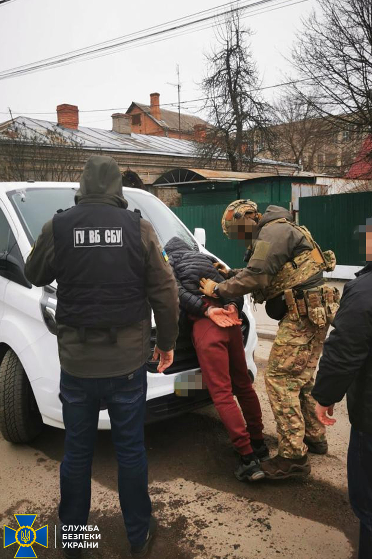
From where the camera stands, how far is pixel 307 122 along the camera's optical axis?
62.0ft

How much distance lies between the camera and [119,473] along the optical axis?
2223 mm

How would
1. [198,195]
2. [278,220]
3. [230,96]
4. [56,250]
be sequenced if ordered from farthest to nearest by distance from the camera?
1. [230,96]
2. [198,195]
3. [278,220]
4. [56,250]

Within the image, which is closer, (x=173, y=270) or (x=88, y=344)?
(x=88, y=344)

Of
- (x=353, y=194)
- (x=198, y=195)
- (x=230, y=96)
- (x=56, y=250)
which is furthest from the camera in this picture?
(x=230, y=96)

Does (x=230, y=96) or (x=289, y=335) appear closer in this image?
(x=289, y=335)

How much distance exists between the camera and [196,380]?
306 centimetres

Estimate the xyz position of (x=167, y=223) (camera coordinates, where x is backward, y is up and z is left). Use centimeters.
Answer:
(-428, 52, 17)

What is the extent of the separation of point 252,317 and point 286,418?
992mm

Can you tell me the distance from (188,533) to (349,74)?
15.6 meters

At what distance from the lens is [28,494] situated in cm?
288

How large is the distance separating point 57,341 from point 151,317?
522 millimetres

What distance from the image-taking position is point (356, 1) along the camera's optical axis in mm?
14112

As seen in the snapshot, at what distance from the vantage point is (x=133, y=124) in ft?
135

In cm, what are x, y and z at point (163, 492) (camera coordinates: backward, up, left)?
(-286, -132, 14)

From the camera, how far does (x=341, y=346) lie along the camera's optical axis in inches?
70.5

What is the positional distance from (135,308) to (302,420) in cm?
148

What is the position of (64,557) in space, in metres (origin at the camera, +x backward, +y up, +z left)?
(-2.34, -1.42, 0.62)

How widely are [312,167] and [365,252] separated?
3217cm

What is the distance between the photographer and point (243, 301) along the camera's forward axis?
11.0 feet

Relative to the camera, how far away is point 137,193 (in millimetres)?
4352

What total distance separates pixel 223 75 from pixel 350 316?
21426 millimetres
